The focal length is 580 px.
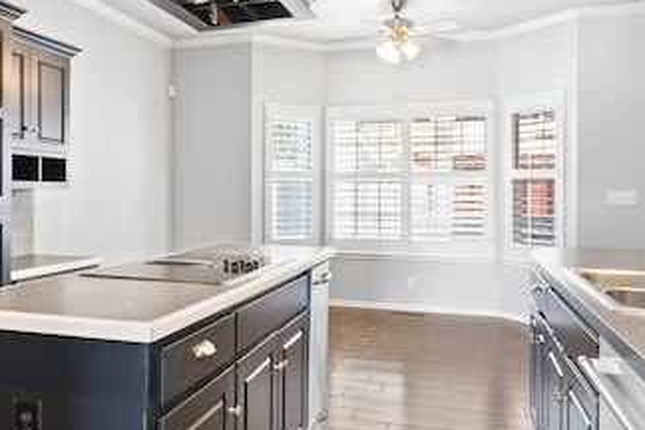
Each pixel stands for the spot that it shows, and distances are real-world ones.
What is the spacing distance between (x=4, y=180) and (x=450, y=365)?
327 cm

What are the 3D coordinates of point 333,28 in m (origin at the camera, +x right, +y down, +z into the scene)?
(0.09, -1.86, 5.72)

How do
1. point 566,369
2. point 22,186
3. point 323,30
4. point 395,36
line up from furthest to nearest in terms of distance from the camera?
point 323,30 → point 395,36 → point 22,186 → point 566,369

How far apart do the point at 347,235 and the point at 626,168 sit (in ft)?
8.94

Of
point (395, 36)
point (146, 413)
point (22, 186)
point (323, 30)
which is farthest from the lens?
point (323, 30)

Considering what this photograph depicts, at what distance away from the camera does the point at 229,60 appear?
5938 millimetres

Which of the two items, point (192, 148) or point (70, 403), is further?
point (192, 148)

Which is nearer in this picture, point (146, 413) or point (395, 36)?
point (146, 413)

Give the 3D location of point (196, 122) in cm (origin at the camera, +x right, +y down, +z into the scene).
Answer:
(-136, -99, 603)

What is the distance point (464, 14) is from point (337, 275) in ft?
9.66

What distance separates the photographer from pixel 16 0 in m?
3.83

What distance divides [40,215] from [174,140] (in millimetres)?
2220

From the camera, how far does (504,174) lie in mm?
5979

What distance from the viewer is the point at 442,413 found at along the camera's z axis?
348 centimetres

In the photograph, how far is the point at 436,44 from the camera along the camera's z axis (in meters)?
6.02

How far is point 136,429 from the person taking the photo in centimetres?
139

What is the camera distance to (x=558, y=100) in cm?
539

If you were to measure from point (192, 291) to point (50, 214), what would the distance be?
288 cm

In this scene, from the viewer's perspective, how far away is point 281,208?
20.2 ft

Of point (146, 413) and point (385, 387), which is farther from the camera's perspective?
point (385, 387)

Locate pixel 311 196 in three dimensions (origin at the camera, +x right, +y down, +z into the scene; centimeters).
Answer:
(-14, -22, 640)

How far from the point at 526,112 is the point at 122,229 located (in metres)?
4.00

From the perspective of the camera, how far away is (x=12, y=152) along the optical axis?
10.8 ft
